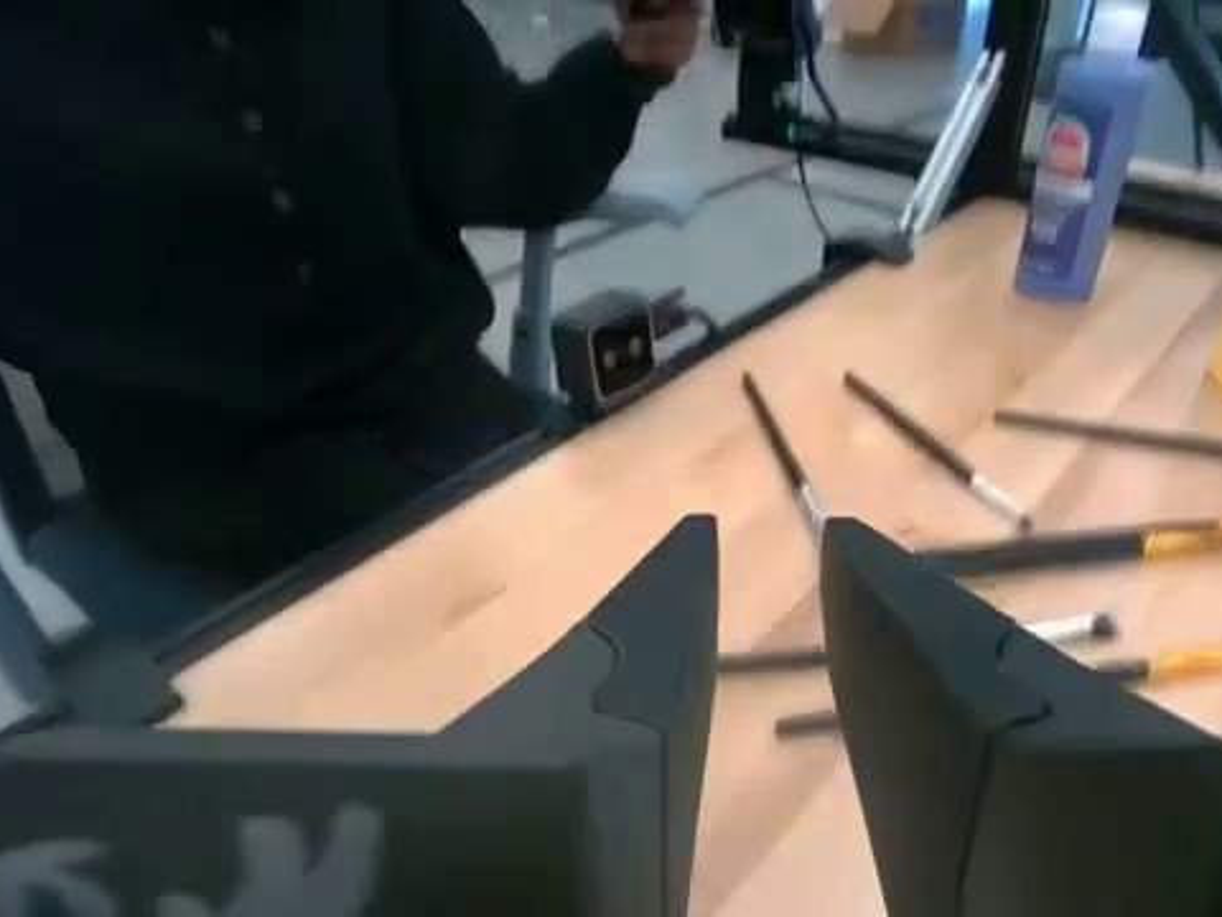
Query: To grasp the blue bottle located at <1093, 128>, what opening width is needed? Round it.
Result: 5 centimetres
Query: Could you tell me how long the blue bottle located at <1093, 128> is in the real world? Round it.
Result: 14 centimetres
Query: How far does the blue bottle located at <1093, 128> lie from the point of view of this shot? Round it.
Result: 46 centimetres
